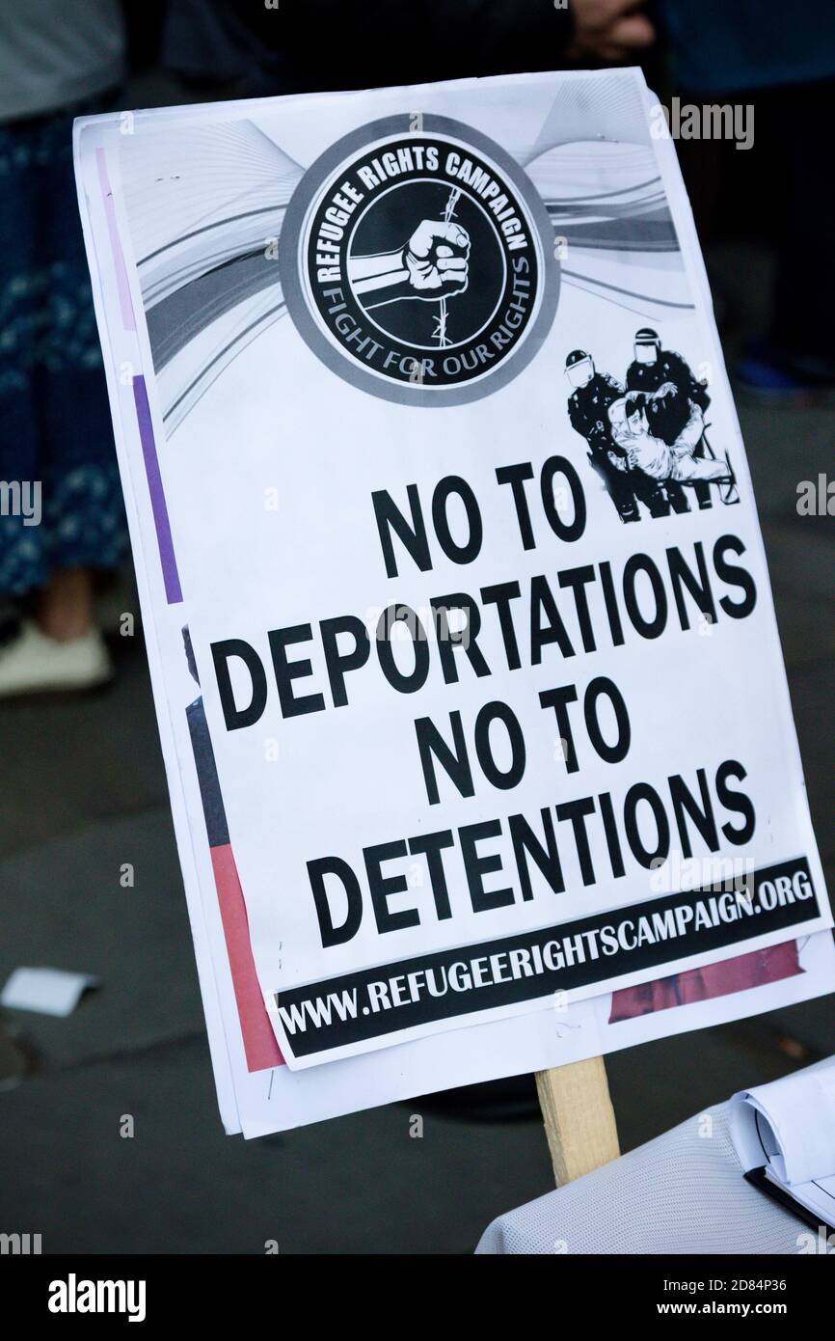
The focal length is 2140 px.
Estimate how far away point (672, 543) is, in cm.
100.8
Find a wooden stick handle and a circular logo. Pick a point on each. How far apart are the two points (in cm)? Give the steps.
Wooden stick handle: at (578, 1117), depth ≈ 97.7 cm
Circular logo: at (418, 260), depth ≈ 97.6 cm
Difference across the image ≈ 39.7 cm
Depth difference = 97.7 - 97.6 = 0.1 cm
Straight-line distance = √(difference across the image² + depth difference²) = √(39.7² + 0.1²) = 39.7 cm
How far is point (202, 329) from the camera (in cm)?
94.1
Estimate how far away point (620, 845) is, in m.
0.985
